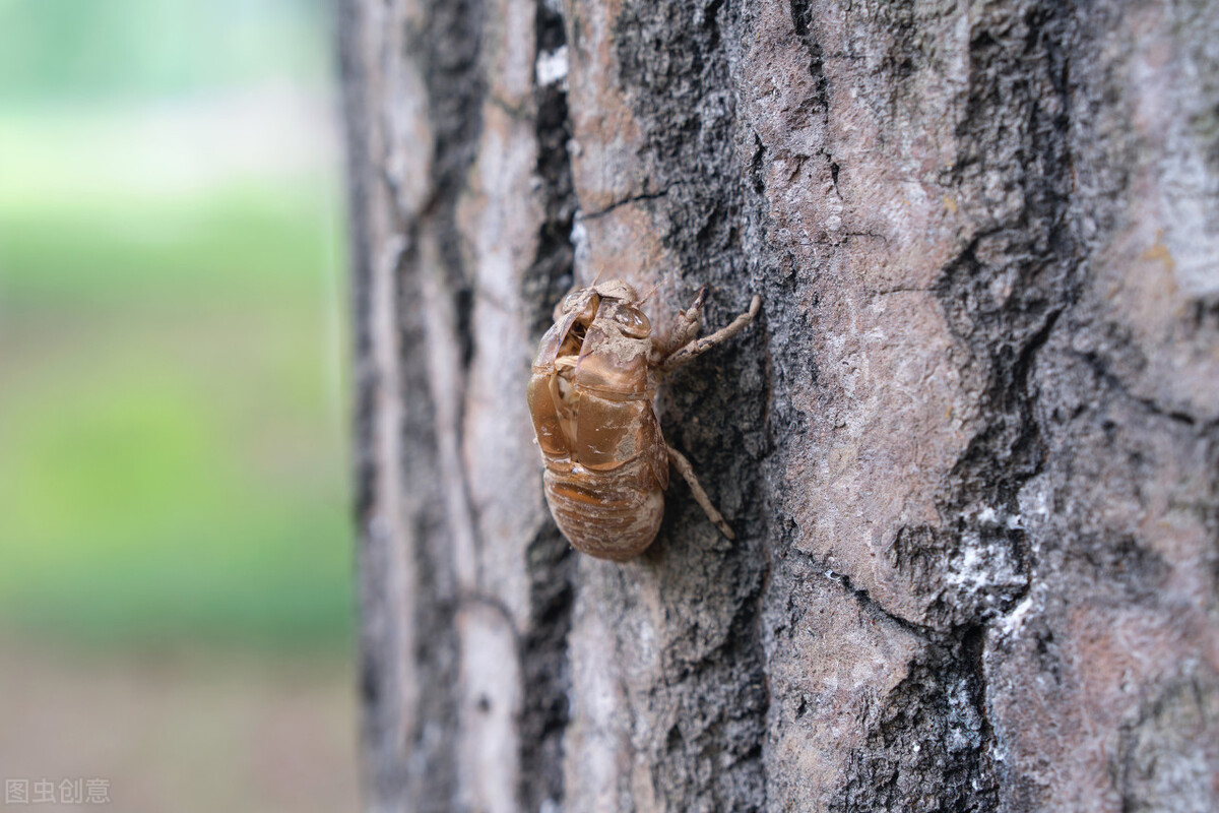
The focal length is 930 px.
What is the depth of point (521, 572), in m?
0.106
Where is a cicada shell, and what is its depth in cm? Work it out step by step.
Pixel: (610, 418)
Edges: (604, 557), (615, 282)
Size in pixels = sqrt((615 - 604)**2 + (557 - 282)**2) = 275 px
Real size ~ 2.8 cm
Distance from the camera = focal length * real size / size in pixels = 930 * 2.8 / 275 = 9.5 cm
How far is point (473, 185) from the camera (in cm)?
10.8
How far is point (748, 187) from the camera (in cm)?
8.4
